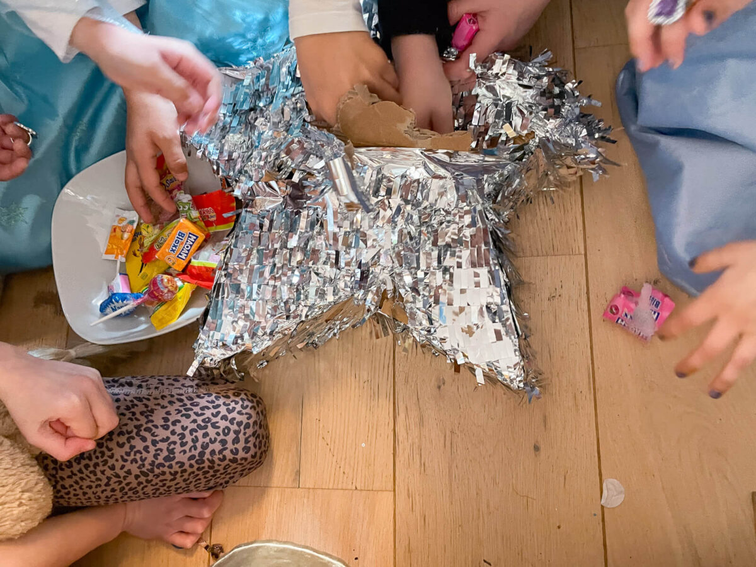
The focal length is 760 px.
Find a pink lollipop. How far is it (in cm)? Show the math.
Pixel: (152, 293)
Edge pixels: (91, 326), (177, 280)
Size in pixels = √((177 - 91)² + (326 - 280)²) = 98 px
Real size ≈ 9.7 cm
Depth = focal length × real size / size in pixels = 760 × 9.7 / 98 = 75.2 cm
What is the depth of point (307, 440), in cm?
77.9
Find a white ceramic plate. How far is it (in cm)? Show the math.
Pixel: (88, 244)
Edge pixels: (101, 344), (113, 155)
Size in pixels = √((113 - 101)² + (344 - 155)²) = 189 px
Real size ≈ 19.5 cm
Depth = focal length × real size / size in pixels = 760 × 19.5 / 189 = 78.4 cm
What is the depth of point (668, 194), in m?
0.696
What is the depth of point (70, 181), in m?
0.781
